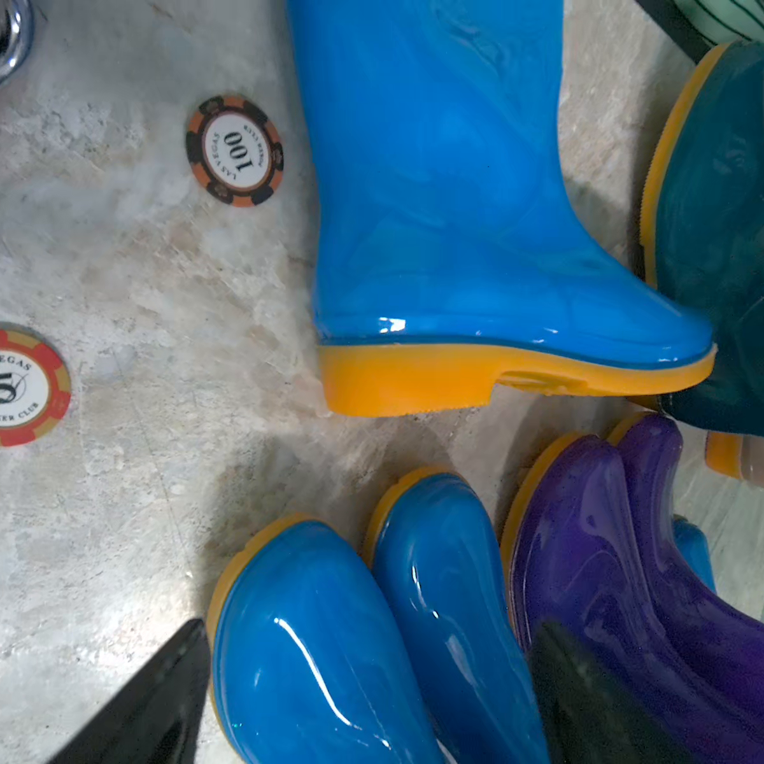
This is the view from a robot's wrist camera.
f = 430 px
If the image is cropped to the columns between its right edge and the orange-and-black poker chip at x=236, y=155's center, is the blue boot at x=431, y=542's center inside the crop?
yes

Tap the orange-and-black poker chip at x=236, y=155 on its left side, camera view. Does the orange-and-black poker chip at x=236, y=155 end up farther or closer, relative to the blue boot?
closer

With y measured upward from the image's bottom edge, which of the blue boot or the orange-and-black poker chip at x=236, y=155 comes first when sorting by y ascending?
the blue boot

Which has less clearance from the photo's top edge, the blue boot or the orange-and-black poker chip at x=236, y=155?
the orange-and-black poker chip

